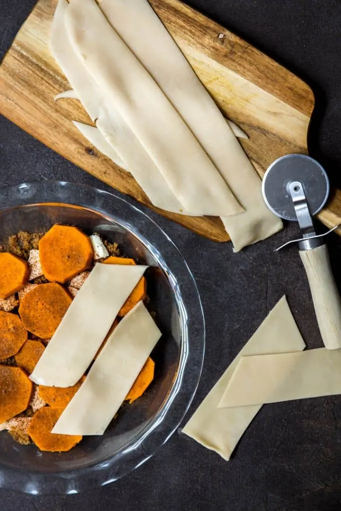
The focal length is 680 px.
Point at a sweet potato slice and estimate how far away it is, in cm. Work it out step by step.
Pixel: (64, 253)
Edge pixels: (49, 280), (78, 229)
Span in pixels = √((78 − 49)² + (280 − 229)²) = 59 px
True span ≈ 5.0 cm
Distance = focal length × true span / span in pixels = 680 × 5.0 / 59 = 57.6 cm
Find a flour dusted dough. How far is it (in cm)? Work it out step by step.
Pixel: (239, 417)
Edge pixels: (204, 445), (288, 307)
Span in pixels = √((288 − 204)² + (445 − 307)²) = 162 px
True span ≈ 14.7 cm
Distance = focal length × true span / span in pixels = 680 × 14.7 / 162 = 61.7 cm
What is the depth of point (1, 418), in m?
0.59
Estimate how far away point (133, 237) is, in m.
0.59
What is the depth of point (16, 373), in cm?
58.8
